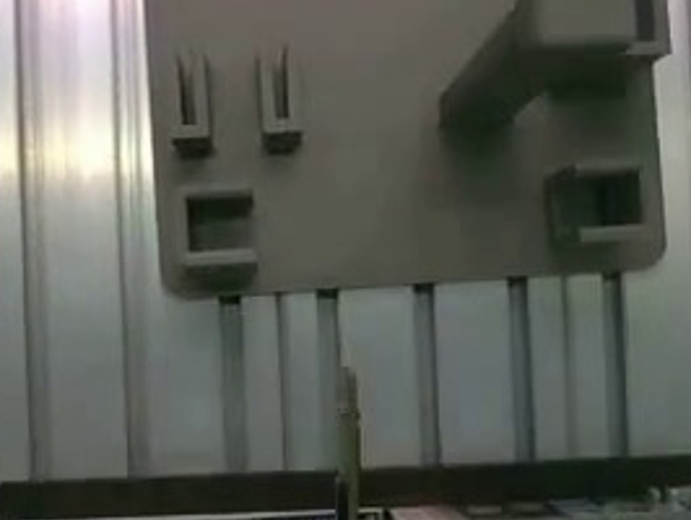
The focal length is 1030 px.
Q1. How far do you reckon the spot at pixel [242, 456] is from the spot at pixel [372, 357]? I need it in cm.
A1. Around 6.7 cm.

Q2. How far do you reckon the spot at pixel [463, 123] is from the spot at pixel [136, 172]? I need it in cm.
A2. Around 13.5 cm.

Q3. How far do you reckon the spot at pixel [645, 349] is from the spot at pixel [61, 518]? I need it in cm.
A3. Around 24.7 cm.

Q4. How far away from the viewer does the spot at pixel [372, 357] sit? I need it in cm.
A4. Around 42.3 cm.

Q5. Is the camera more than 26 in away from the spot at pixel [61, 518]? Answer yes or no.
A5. No.

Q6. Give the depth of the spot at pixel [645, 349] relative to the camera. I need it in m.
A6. Around 0.434 m.

